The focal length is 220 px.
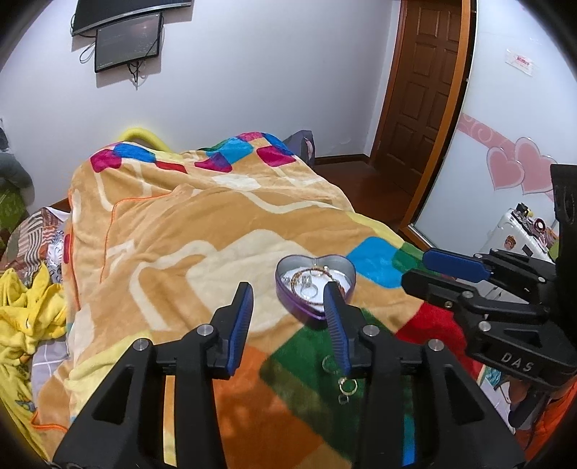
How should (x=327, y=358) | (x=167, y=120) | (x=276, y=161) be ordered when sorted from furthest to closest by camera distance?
(x=167, y=120) > (x=276, y=161) > (x=327, y=358)

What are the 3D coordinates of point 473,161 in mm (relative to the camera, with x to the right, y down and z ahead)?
(923, -353, 778)

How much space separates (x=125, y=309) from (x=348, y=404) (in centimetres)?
28.0

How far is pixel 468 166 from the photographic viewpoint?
2.671ft

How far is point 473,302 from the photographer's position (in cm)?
8.4

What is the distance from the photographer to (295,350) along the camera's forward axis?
215mm

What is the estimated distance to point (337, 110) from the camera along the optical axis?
1.67 meters

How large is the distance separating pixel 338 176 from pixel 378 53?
128.4cm

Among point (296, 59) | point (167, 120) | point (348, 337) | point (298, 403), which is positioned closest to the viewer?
point (348, 337)

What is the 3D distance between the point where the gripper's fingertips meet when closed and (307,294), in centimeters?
13.0

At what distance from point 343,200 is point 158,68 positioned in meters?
1.26

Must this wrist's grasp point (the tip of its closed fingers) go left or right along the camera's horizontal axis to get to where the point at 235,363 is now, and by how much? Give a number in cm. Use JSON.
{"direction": "left", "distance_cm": 1.8}

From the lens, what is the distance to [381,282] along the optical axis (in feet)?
0.95

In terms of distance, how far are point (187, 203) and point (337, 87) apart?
1.72m

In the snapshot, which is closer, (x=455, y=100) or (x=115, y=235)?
(x=115, y=235)

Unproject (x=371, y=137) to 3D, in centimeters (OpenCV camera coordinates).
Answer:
(84.1, -97.5, 201.5)

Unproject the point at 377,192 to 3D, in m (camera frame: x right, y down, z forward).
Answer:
(0.752, -0.343, 1.757)

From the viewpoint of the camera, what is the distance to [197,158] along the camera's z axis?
720mm

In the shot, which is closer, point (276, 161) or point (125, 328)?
point (125, 328)

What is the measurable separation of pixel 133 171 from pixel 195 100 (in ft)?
3.08

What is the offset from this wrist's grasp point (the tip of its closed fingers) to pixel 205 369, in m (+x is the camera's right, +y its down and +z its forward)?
(-0.026, 0.008, -0.075)

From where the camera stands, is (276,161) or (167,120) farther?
(167,120)

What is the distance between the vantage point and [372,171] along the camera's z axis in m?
2.07

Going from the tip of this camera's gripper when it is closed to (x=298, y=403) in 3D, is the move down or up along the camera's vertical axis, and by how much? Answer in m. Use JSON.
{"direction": "down", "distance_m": 0.125}

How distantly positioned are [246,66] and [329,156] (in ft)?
3.73

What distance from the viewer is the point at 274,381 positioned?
0.592ft

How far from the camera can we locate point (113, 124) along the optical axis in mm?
893
